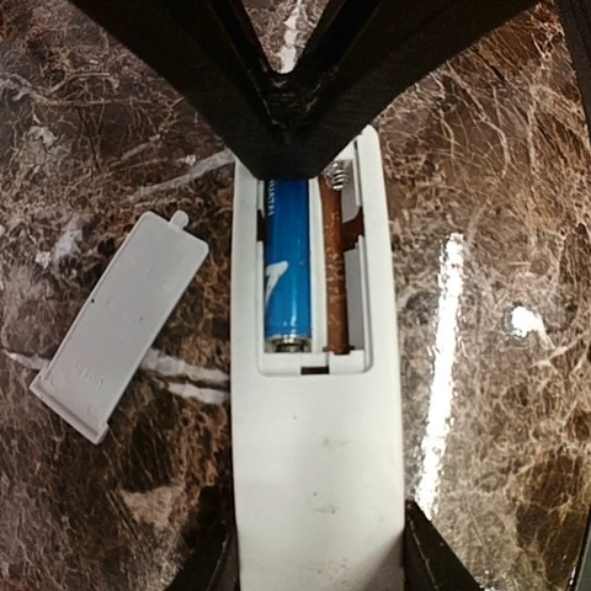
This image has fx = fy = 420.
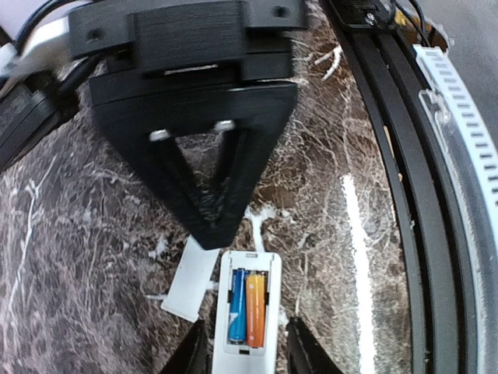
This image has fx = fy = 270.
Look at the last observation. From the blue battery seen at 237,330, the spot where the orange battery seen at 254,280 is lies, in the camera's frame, 1.0 centimeters to the right, 2.9 centimeters up and 0.6 centimeters forward.
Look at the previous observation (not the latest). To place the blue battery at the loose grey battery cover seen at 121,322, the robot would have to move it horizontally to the left in the image.
